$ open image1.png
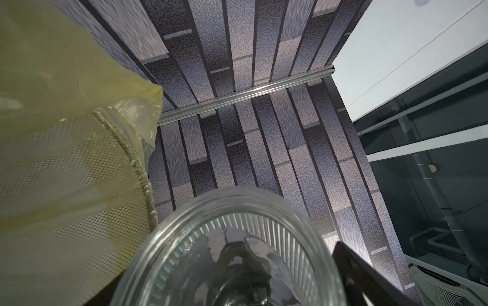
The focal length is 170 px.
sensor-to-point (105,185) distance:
20.7 centimeters
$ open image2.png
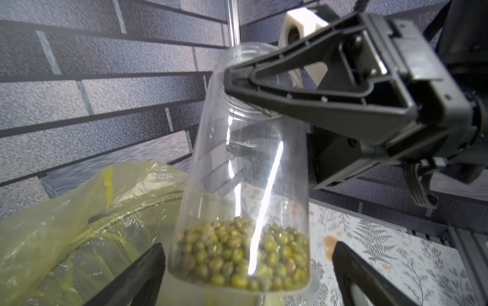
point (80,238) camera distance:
18.1 centimeters
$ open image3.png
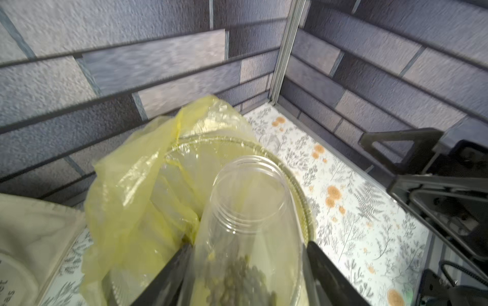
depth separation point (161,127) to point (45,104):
14.5 centimeters
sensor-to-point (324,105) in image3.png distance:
70.6 centimeters
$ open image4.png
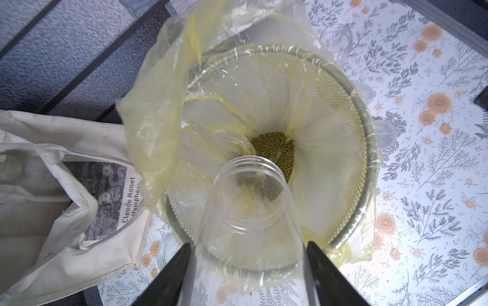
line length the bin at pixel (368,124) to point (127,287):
64.4 centimeters
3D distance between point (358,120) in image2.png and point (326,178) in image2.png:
5.9 centimeters
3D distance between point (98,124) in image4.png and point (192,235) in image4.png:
35.2 centimeters
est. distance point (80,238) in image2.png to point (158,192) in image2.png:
9.5 centimeters
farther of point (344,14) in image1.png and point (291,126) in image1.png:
Point (291,126) in image1.png
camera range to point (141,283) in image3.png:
16.1 centimeters
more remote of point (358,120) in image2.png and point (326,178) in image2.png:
Point (326,178) in image2.png
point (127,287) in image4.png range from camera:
46.2 centimeters
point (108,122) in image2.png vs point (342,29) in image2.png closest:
Point (342,29) in image2.png
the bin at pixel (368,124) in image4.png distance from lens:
16.5 centimeters
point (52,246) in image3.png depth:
34.1 centimeters
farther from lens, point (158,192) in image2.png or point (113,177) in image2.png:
Point (158,192) in image2.png
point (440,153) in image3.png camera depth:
18.5 centimeters
